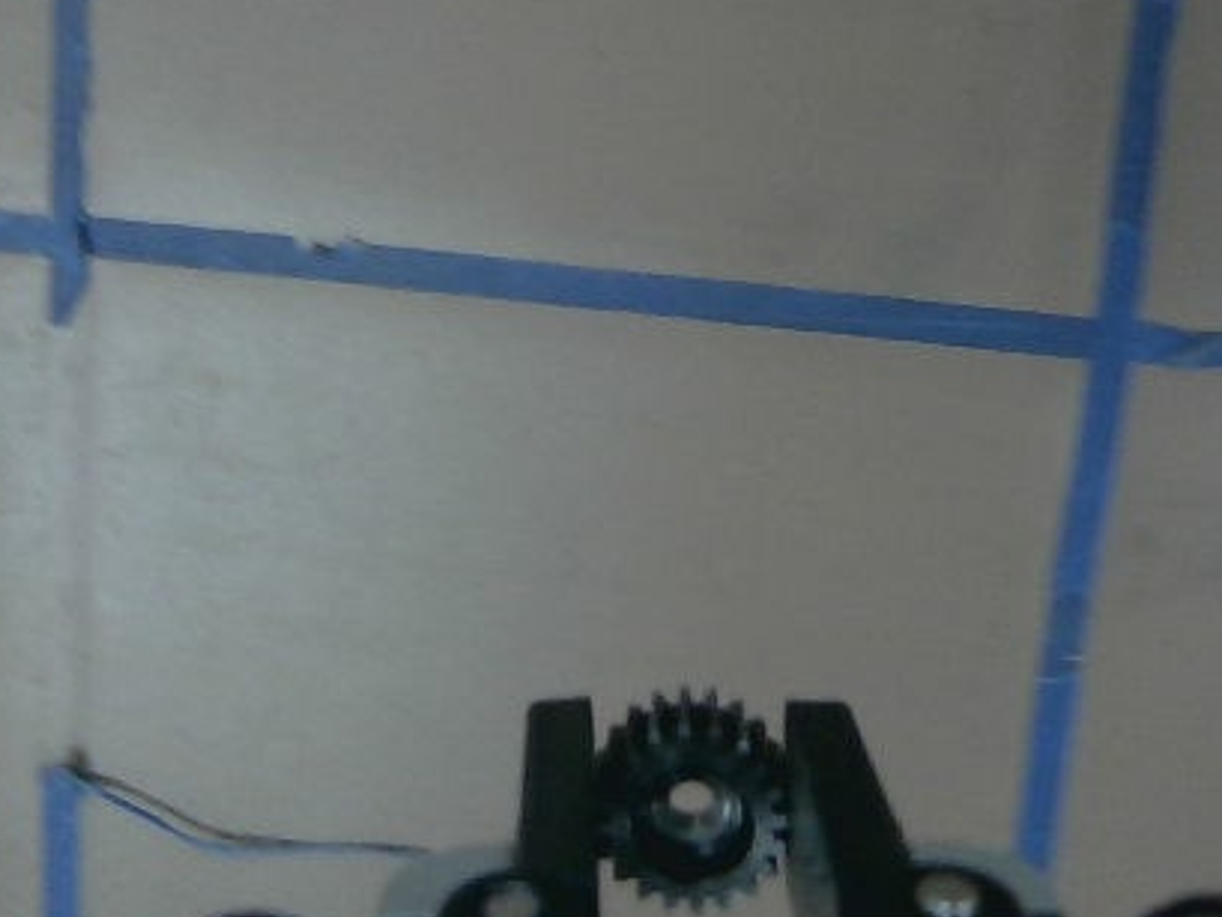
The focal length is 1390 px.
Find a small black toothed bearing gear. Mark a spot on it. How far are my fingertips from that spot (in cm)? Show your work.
Where the fingertips would meet: pixel (687, 790), depth ≈ 16.0 cm
Small black toothed bearing gear: pixel (688, 769), depth ≈ 15.0 cm
Ahead = object depth - fingertip depth = 15.0 - 16.0 = -1.0 cm
Right of the fingertips ≈ -0.1 cm
Down from the fingertips ≈ -0.6 cm
Total distance = √(ahead² + right² + down²) = √((-1.0)² + (-0.1)² + (-0.6)²) = 1.2 cm
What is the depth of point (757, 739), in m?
0.150
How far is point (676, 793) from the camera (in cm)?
15.3
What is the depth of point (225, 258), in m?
0.334
